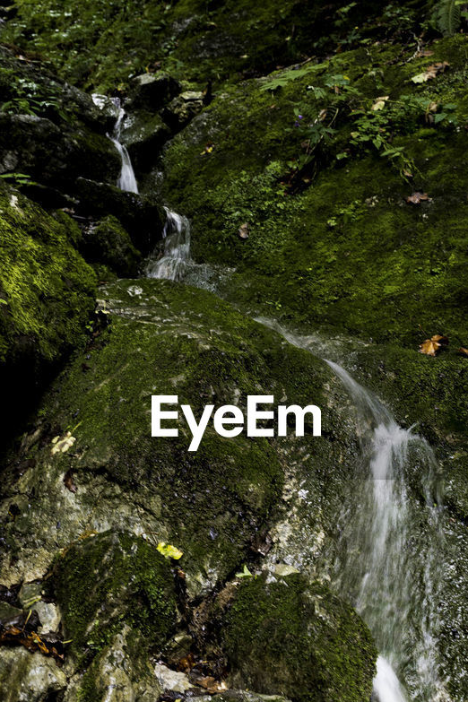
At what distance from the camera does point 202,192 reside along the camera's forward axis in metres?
7.28

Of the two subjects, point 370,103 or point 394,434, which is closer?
point 394,434

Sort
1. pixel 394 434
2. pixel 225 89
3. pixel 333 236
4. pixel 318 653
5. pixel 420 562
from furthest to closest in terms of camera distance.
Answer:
pixel 225 89, pixel 333 236, pixel 394 434, pixel 420 562, pixel 318 653

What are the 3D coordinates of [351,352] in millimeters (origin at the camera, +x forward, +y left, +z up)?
(4833, -1095, -45)

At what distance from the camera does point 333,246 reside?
591 centimetres

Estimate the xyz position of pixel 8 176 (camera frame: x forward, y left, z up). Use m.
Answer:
(5.09, 2.16, 1.63)

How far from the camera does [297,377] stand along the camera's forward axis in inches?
170

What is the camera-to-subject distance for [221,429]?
3.76 meters

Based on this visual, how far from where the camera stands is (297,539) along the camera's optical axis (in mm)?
3479

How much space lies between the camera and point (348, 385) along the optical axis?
14.4 ft

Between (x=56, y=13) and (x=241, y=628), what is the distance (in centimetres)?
1507

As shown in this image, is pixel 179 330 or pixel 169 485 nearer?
pixel 169 485

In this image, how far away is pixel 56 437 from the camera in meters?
3.74

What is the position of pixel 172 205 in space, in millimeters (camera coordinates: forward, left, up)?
(7417, 866, 1964)

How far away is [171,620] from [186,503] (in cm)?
75

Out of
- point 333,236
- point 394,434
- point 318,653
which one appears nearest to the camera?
point 318,653

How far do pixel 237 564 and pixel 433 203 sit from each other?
14.4 ft

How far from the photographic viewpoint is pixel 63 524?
3292 mm

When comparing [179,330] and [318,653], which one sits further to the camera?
[179,330]

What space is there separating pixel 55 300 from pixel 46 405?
97 centimetres

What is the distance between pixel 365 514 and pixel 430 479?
0.55 meters

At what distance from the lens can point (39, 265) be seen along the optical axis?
4501mm

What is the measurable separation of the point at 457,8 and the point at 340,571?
7.78 metres
